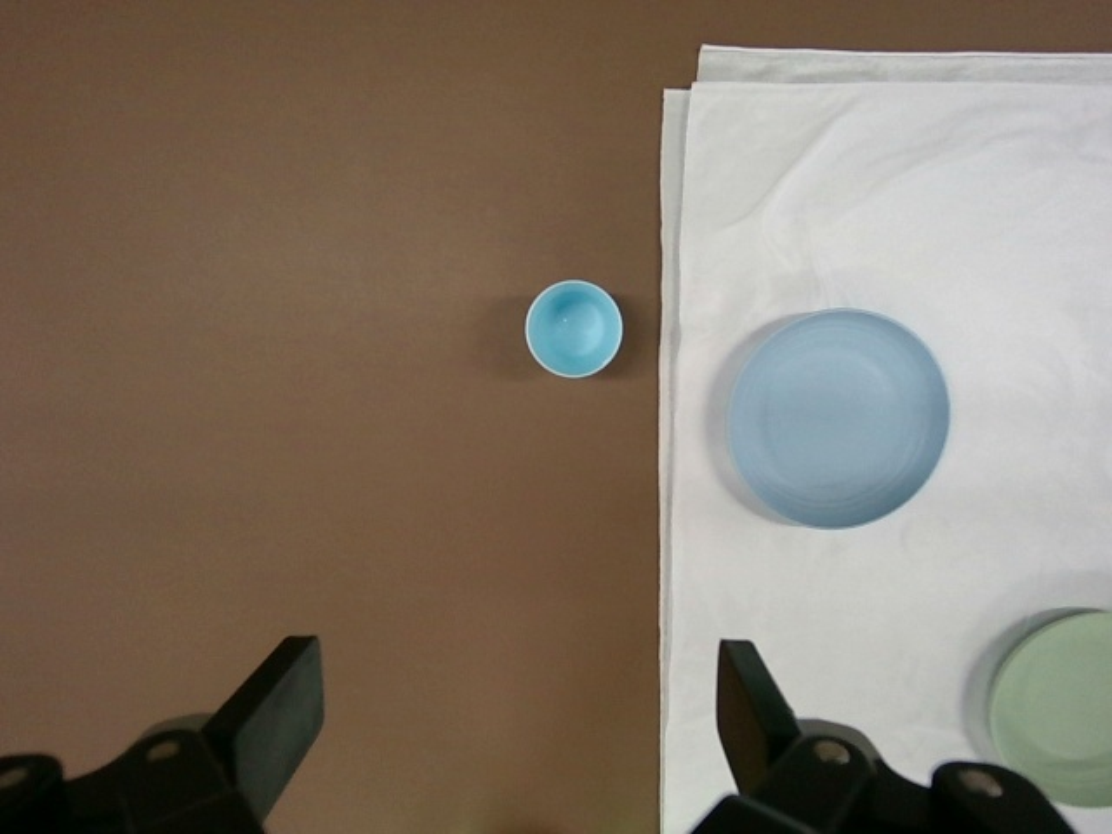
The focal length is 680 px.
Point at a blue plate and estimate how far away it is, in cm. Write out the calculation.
Position in the image: (840, 403)
Edges: (759, 497), (918, 338)
Span in pixels = sqrt((918 - 759)^2 + (497 - 338)^2) = 225 px
Real span: about 20.0 cm
Depth = focal length * real span / span in pixels = 680 * 20.0 / 225 = 60.4 cm
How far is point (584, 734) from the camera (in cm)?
66.4
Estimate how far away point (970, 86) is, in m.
0.574
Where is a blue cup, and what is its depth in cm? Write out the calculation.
Position in the image: (574, 322)
Edges: (539, 294), (607, 362)
Span in pixels = sqrt((607 - 539)^2 + (362 - 294)^2) = 96 px
Real span: about 8.3 cm
Depth = focal length * real span / span in pixels = 680 * 8.3 / 96 = 58.8 cm
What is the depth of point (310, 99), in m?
0.591
